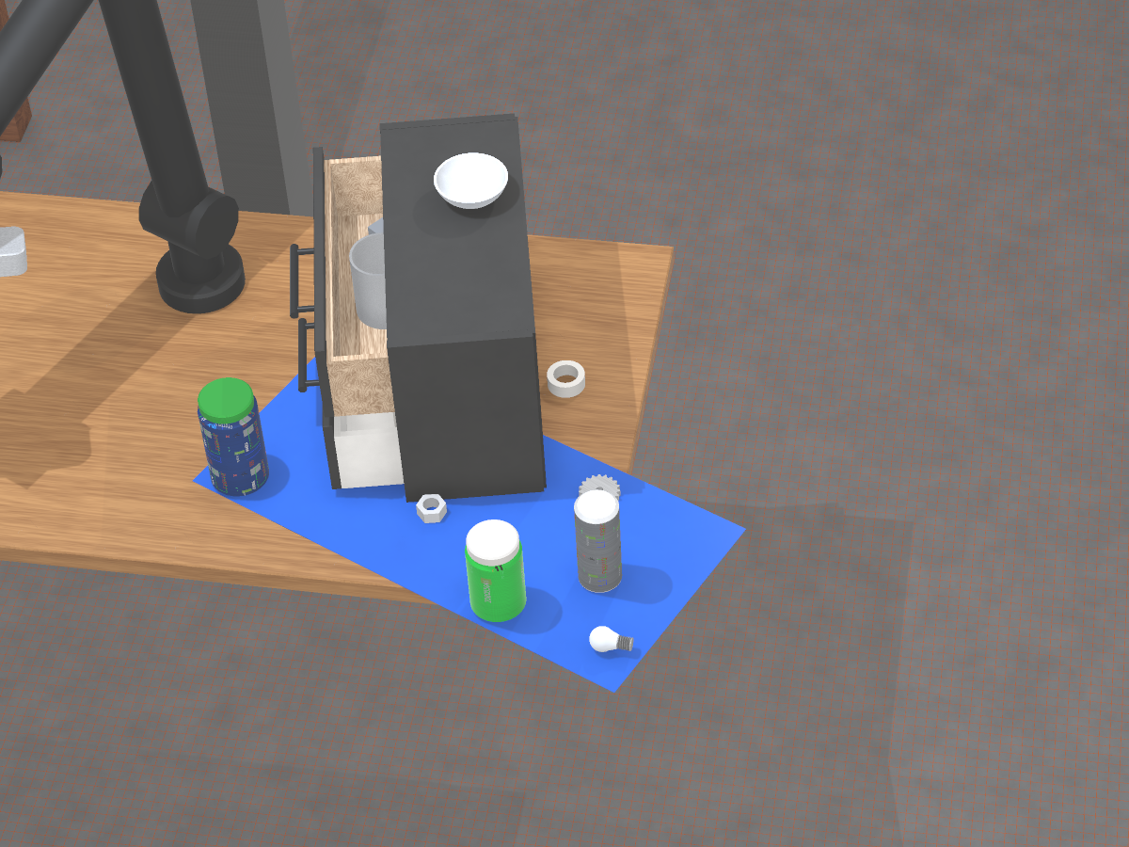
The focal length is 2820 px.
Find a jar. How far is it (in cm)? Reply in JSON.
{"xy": [232, 437], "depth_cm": 343.2}
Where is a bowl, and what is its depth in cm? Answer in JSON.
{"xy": [470, 180], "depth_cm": 348.6}
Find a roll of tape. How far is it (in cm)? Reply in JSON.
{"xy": [568, 387], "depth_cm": 359.6}
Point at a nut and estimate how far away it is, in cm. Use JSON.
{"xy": [431, 503], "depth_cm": 348.7}
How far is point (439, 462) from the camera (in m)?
3.45
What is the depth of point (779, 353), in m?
4.75
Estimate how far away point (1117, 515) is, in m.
4.47
